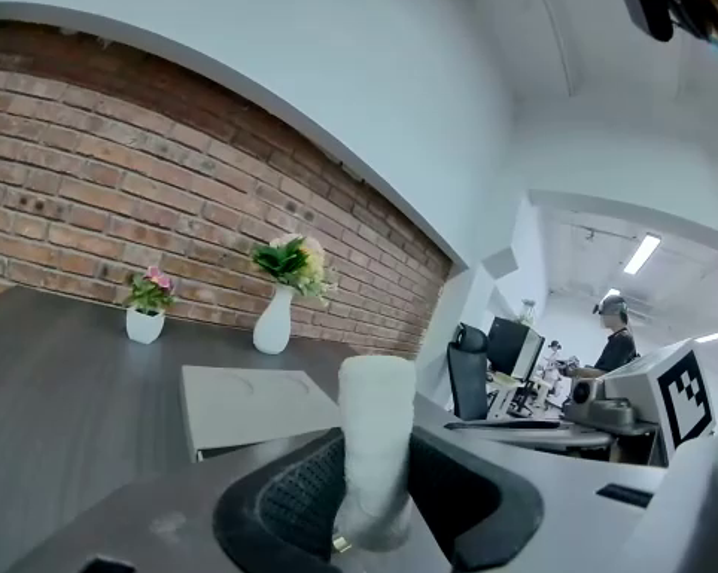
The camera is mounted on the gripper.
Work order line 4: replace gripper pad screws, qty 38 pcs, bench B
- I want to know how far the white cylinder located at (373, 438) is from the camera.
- approximately 79 millimetres
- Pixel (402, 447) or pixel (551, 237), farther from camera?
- pixel (551, 237)
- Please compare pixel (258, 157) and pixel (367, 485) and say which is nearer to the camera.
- pixel (367, 485)
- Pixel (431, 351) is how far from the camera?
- approximately 1428 millimetres
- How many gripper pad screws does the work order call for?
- 38 pcs
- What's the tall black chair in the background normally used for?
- It's normally used for sitting at a desk.
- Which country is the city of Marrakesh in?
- Marrakesh is in Morocco.
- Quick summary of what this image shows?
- A black gripper holds a white cylindrical object over a dark surface with two flower arrangements near a brick wall, with an office area and a person in the background.
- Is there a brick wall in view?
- Yes, a brick wall runs along the left side.
